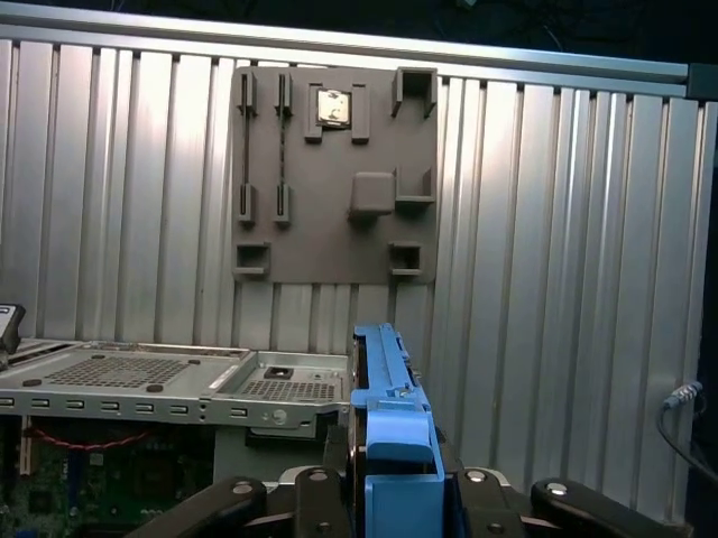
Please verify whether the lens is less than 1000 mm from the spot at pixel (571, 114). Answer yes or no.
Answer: Yes.
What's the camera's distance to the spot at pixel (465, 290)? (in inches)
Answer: 18 in.
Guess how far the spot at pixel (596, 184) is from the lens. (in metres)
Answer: 0.46 m.
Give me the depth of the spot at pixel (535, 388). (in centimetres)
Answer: 46 cm.
